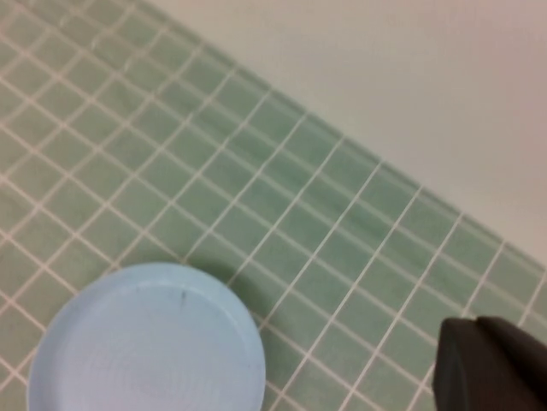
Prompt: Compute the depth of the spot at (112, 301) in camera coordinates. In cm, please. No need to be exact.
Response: From where the picture was taken, the spot at (112, 301) is about 47 centimetres away.

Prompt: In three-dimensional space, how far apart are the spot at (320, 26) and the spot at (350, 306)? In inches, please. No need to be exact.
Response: The distance separating the spot at (320, 26) and the spot at (350, 306) is roughly 11 inches.

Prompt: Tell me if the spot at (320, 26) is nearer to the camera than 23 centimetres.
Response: no

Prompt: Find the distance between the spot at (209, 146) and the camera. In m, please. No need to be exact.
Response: The camera sees the spot at (209, 146) at a depth of 0.57 metres.

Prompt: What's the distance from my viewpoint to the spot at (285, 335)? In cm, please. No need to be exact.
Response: The camera sees the spot at (285, 335) at a depth of 49 centimetres.

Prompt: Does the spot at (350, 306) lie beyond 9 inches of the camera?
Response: yes

